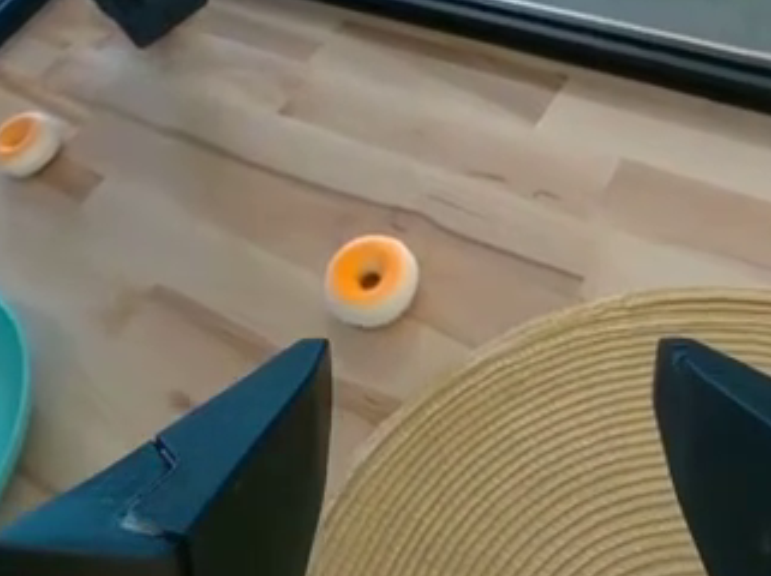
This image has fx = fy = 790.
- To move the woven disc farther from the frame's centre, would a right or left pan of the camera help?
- left
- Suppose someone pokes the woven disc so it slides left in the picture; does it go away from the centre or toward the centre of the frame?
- toward the centre
